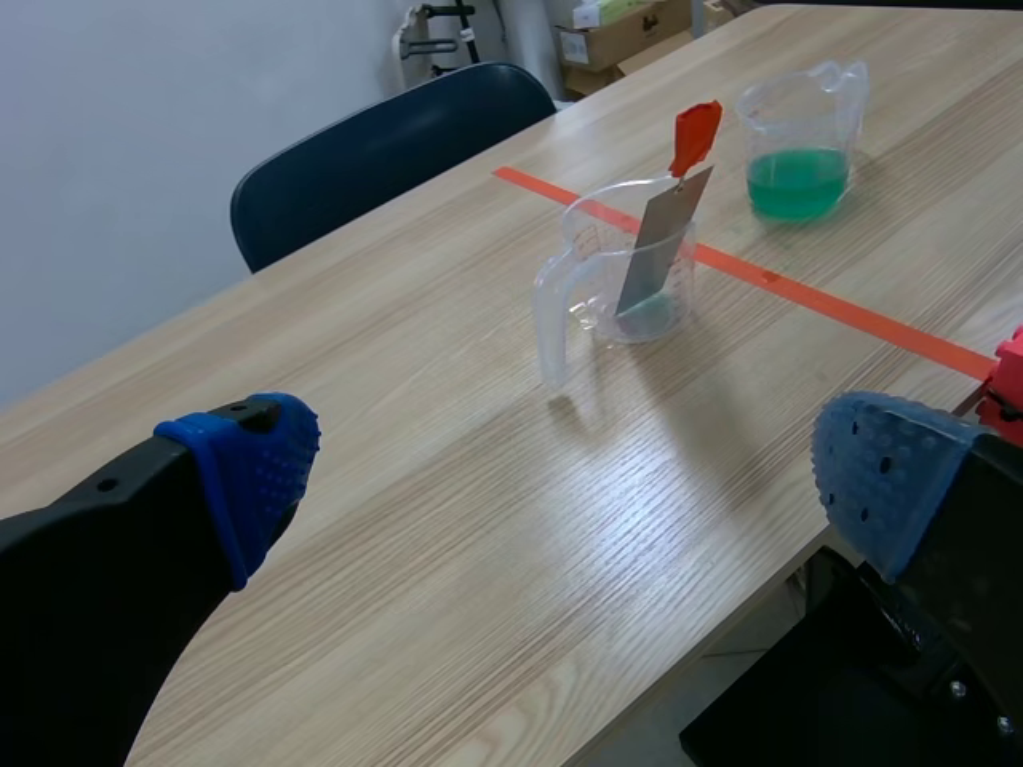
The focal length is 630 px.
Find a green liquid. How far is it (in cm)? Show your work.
Position in the image: (796, 184)
Edges: (748, 184), (846, 184)
Size in the image = 846 - 748 = 98 px
Physical size ~ 7.3 cm
Depth = focal length * physical size / size in the image = 630 * 7.3 / 98 = 46.9 cm
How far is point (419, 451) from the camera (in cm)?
42.5
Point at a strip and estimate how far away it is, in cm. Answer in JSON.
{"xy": [886, 328], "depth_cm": 39.6}
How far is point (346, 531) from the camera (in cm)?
39.1
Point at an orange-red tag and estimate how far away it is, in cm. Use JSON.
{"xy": [697, 123], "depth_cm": 30.1}
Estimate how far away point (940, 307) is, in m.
0.40
